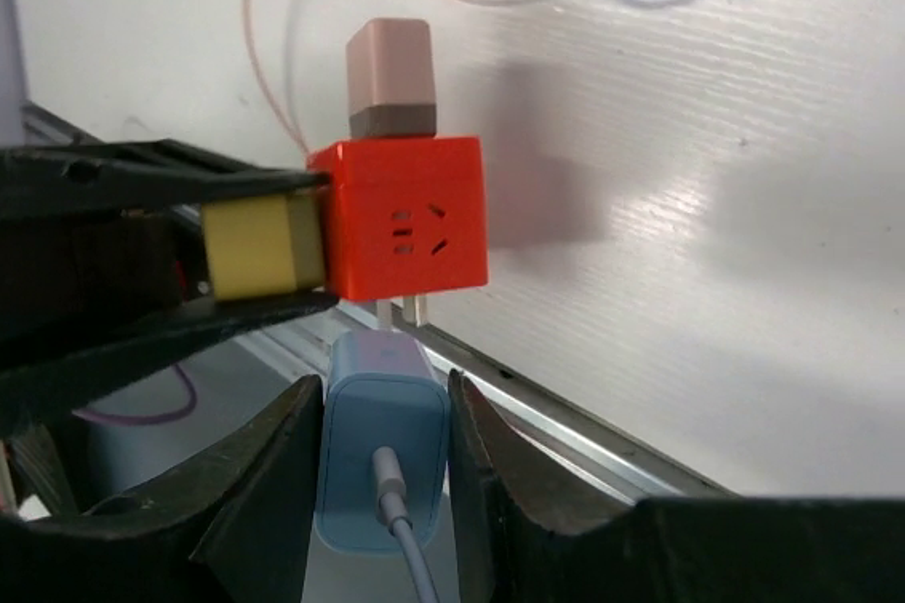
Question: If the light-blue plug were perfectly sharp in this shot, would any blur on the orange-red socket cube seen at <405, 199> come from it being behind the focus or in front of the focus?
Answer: behind the focus

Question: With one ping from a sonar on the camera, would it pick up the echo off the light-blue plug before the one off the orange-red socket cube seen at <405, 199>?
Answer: yes

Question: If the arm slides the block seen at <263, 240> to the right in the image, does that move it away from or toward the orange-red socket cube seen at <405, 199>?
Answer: toward

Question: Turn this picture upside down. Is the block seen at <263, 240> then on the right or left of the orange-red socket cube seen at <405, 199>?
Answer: right

